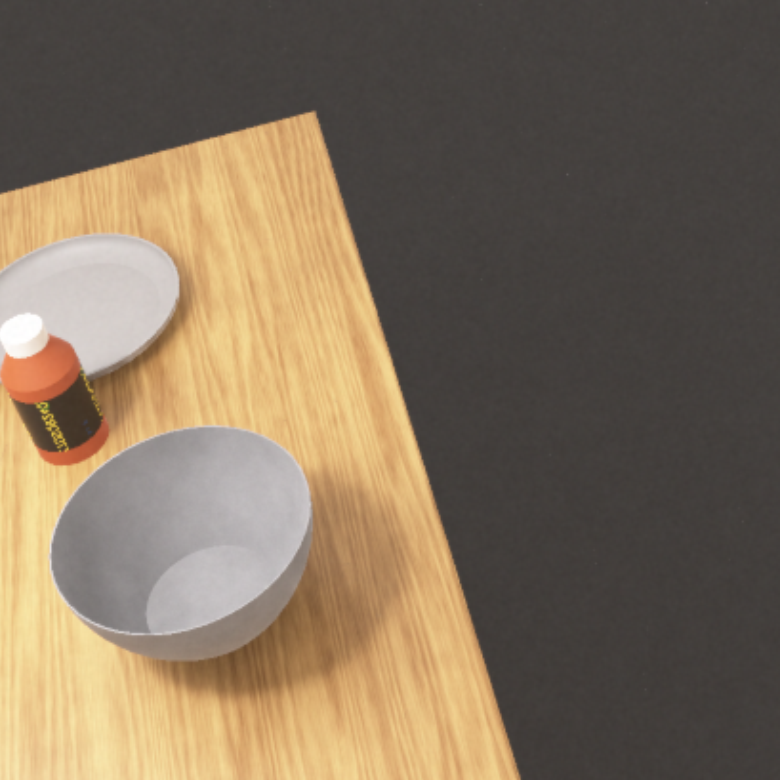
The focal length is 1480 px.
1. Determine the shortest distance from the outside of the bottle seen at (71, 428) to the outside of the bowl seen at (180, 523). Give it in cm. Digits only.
9.9
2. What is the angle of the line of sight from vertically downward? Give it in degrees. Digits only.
46
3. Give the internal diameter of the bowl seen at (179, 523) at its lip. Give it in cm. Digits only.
16.0
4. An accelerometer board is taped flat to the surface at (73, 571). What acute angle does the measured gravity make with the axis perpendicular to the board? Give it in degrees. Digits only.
72
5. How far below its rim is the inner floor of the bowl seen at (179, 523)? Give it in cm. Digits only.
7.7
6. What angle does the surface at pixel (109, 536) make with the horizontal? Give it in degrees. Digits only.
63
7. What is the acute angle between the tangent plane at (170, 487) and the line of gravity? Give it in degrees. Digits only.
25
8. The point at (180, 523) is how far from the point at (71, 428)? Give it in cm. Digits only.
12.5
